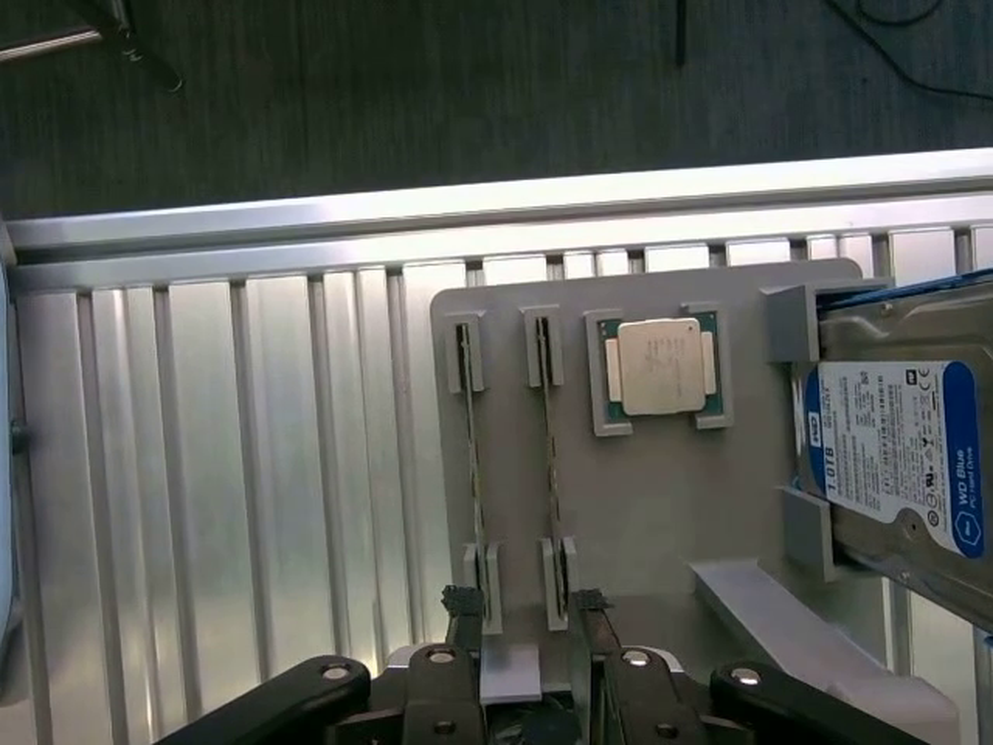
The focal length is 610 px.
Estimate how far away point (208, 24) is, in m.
1.141
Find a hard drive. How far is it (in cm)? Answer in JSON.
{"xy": [894, 410], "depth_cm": 21.0}
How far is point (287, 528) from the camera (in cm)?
30.6
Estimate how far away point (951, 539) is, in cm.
18.7
